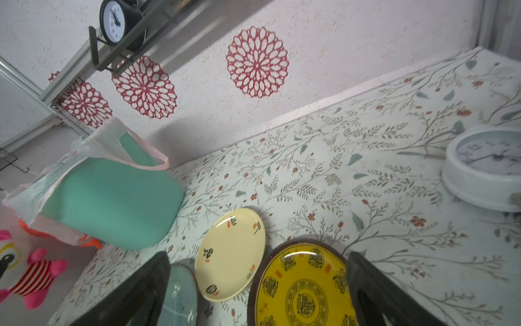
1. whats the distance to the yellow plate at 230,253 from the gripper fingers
About 10.9 inches from the yellow plate at 230,253.
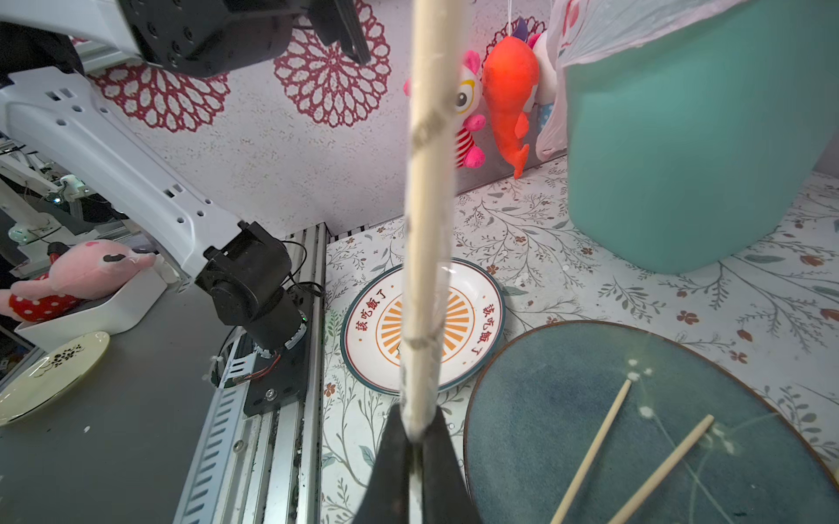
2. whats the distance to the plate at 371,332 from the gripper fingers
About 11.2 inches from the plate at 371,332.
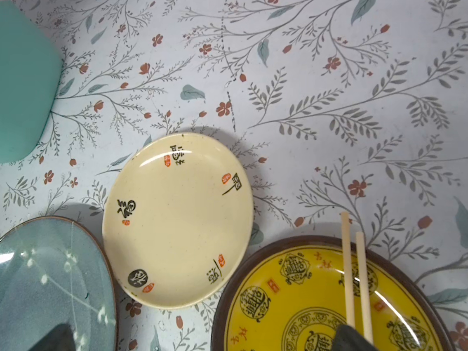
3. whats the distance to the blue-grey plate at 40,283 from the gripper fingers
About 10.7 inches from the blue-grey plate at 40,283.
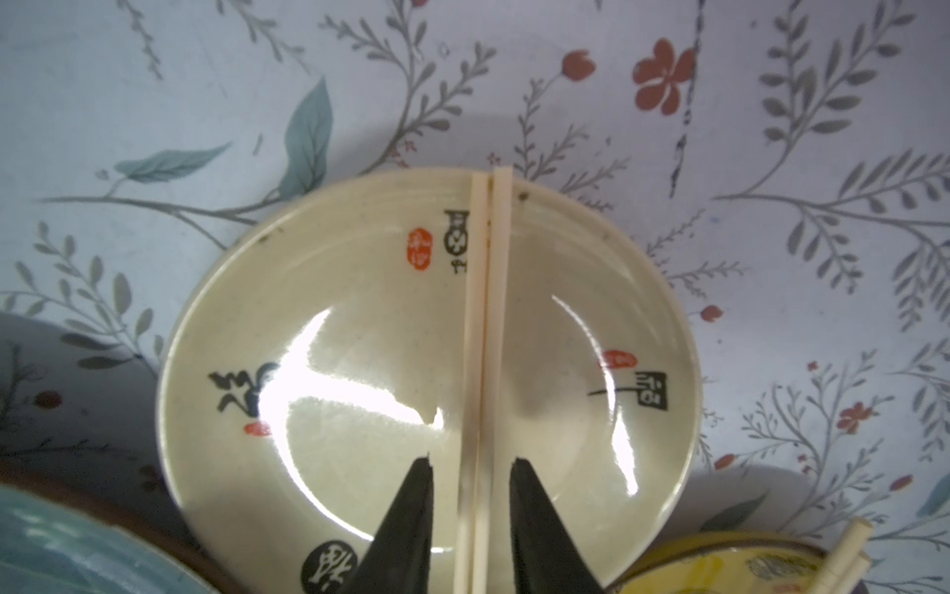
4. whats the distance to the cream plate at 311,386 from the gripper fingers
About 2.2 inches from the cream plate at 311,386.
